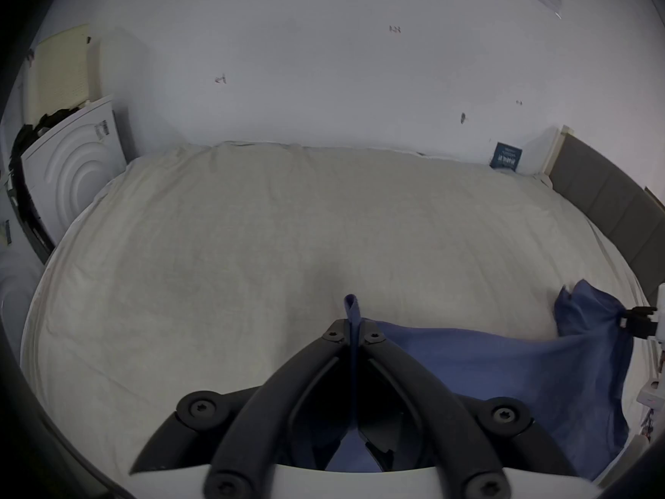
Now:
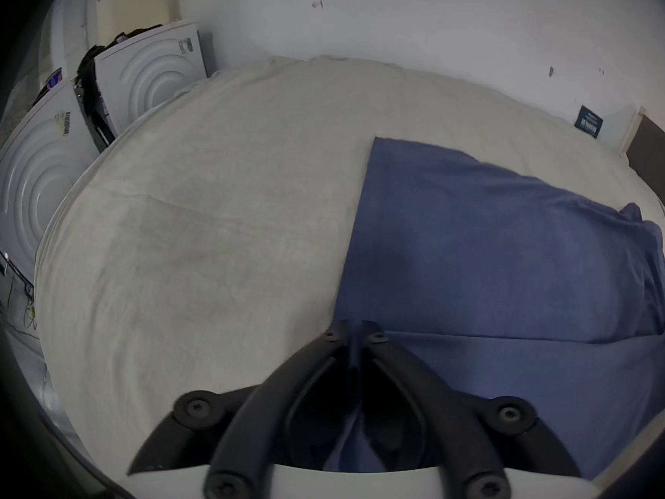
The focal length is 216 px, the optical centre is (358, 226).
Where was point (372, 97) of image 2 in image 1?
[259, 238]
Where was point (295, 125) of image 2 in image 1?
[194, 301]
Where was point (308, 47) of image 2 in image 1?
[218, 127]
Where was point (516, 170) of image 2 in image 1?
[384, 320]
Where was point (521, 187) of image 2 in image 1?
hidden
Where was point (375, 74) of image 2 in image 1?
[272, 176]
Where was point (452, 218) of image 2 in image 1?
hidden
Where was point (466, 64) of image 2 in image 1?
[373, 128]
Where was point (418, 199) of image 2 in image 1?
hidden
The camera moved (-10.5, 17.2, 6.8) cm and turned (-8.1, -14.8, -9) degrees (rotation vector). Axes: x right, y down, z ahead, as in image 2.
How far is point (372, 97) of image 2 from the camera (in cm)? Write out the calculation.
Same point in image 1: (259, 238)
Lens distortion: too large to triangulate
Estimated depth ≈ 33.8 cm
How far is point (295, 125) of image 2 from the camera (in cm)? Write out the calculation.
Same point in image 1: (194, 301)
Lens distortion: too large to triangulate
Estimated depth ≈ 25.8 cm
